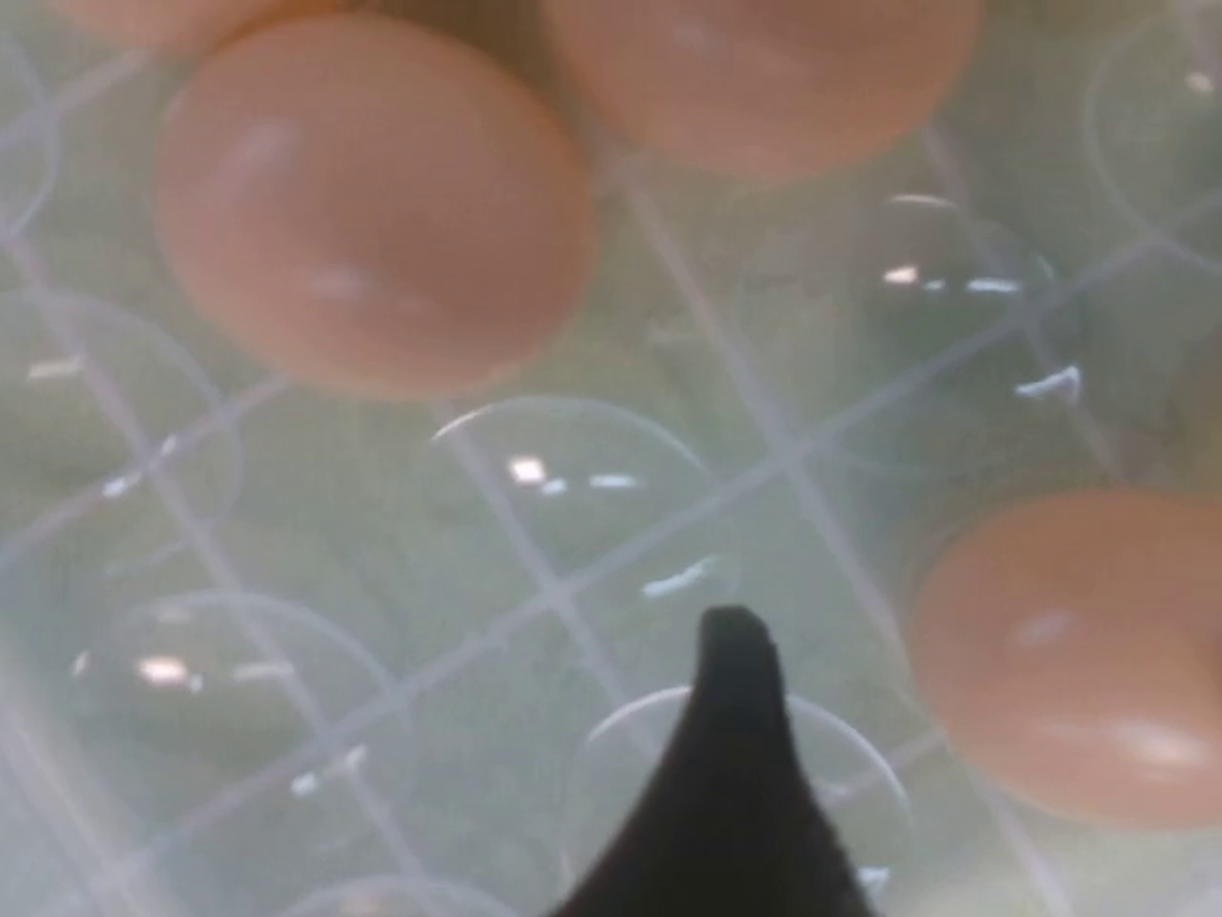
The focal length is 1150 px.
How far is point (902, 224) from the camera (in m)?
0.170
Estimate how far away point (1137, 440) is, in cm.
17.2
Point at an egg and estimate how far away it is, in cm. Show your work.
Position in the image: (1070, 652)
Endpoints: (1065, 495), (1065, 810)
Span in pixels = 810 - 495 = 315 px
True span ≈ 4.0 cm
Distance = focal length * true span / span in pixels = 1150 * 4.0 / 315 = 14.6 cm
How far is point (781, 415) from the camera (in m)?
0.173
